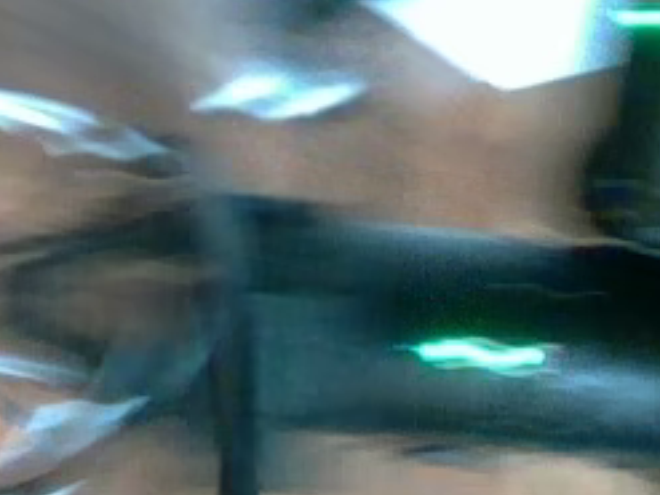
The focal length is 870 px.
Who is nearer to the camera, the surface at (17, 490) or the surface at (129, 127)? surface at (17, 490)
Quick check: how far is the surface at (129, 127) from the surface at (503, 191) in millimetres? Digits only. 589
How far is it from the surface at (517, 164) over to the surface at (631, 6) in millimetres? Digits only. 826
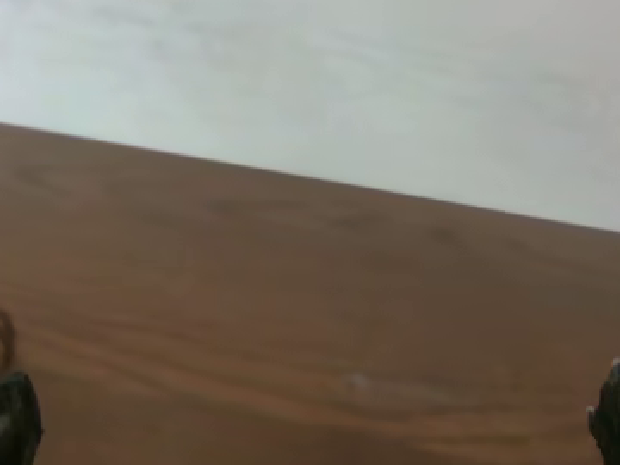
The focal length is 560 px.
Who is nearer to the camera, the surface at (564, 155) or the surface at (97, 409)? surface at (97, 409)
Quick check: how far is the surface at (338, 298) from the surface at (564, 197) in millimetres? Digits only. 324
How far is it from the surface at (97, 409) over to the surface at (464, 317) in millimetres? Digits only. 273
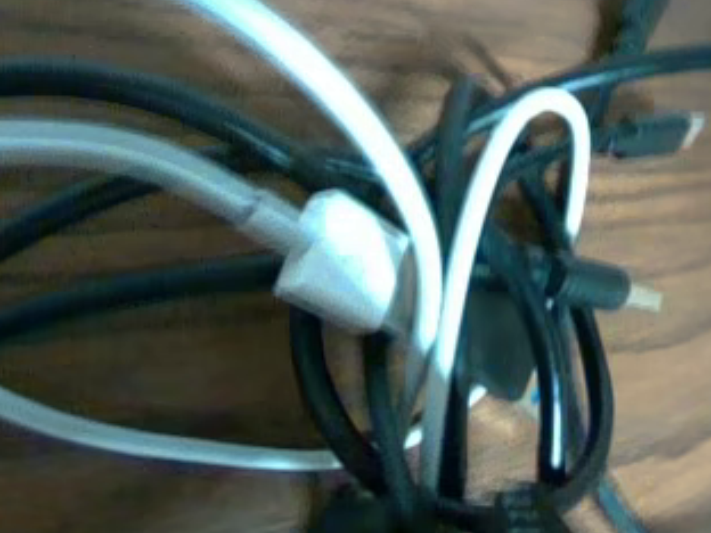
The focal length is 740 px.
Who is nearer to the camera, the surface at (509, 440) or the surface at (133, 424)? surface at (133, 424)
Quick check: how far is the surface at (203, 340) from the surface at (133, 424) in millimetres? Digits only. 15
How far is it from the surface at (509, 440) over to the surface at (37, 197) in millimetres? Digits only. 93
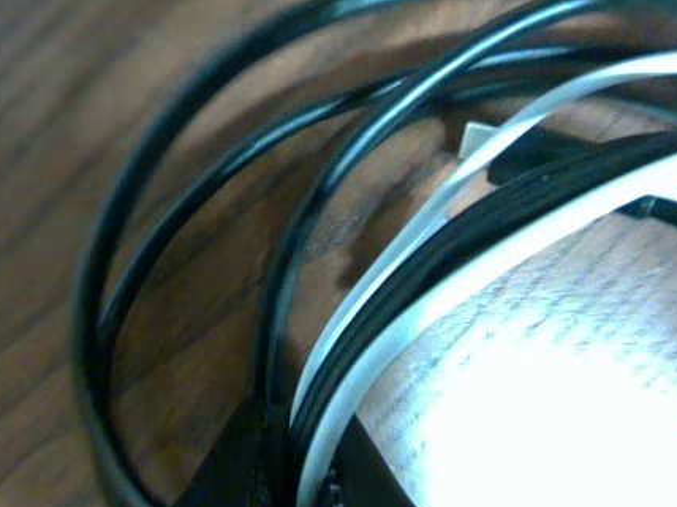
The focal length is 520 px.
Who is nearer to the camera, the surface at (620, 7) or the surface at (437, 288)? surface at (437, 288)
Quick check: how far is the surface at (671, 60) from the surface at (484, 179) in millimetres? Digits only. 41
How far is it from the surface at (620, 7) over to the surface at (133, 226) in millimetres? Digits only. 107
